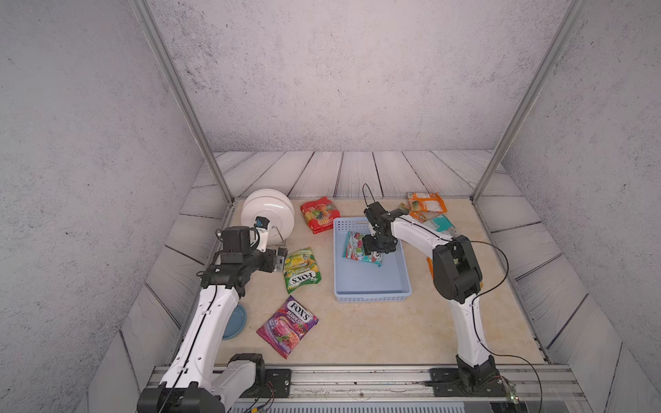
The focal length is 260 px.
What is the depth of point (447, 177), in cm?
118.2
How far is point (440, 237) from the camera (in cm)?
62.3
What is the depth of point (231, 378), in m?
0.551
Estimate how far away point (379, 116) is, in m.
0.962
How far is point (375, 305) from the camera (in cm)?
90.0
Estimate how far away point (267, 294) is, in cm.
93.1
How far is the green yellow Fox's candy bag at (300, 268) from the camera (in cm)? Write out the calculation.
Edges: (284, 274), (317, 263)
Actual span ≈ 12.9 cm
Span in the image = sqrt((317 - 284)^2 + (274 - 263)^2) = 35 px
Depth = focal length * actual span / span in the image = 260 * 12.9 / 35 = 95.8 cm
